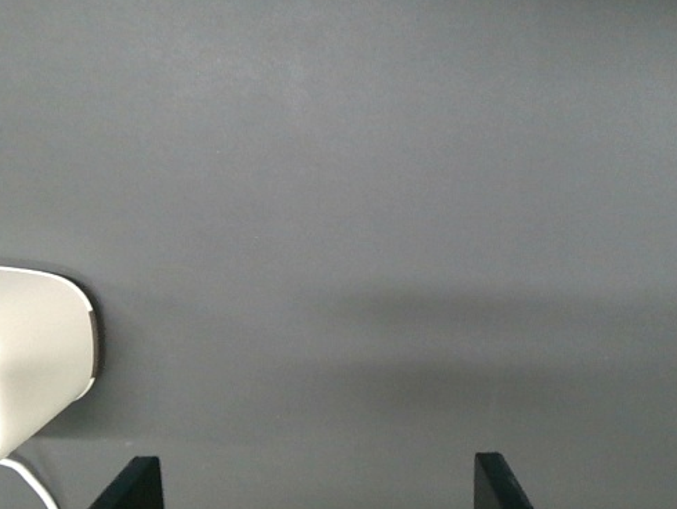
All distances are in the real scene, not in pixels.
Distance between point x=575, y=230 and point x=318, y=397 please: Approx. 30.3 centimeters
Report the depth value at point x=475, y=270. Approx. 51.6 centimeters
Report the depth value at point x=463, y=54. Approx. 48.3 centimeters
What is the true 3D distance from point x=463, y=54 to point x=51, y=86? Approx. 37.3 centimeters
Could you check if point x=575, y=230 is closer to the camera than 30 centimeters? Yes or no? No
